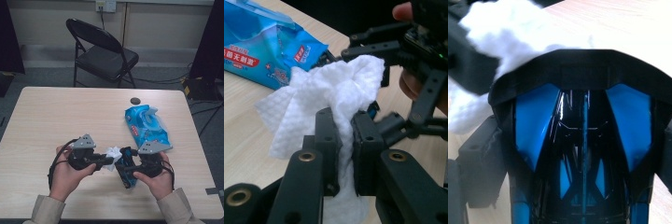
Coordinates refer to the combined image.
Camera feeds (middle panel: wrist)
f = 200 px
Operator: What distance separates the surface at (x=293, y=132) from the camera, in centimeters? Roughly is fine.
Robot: 11cm
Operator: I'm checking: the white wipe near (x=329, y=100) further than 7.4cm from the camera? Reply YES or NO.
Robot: YES
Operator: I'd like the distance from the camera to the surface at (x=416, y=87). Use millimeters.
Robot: 180mm
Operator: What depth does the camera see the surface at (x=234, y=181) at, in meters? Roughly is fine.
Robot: 0.19m
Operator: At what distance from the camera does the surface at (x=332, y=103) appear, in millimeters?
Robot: 96mm
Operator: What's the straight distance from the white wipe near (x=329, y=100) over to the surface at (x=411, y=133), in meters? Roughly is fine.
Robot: 0.06m
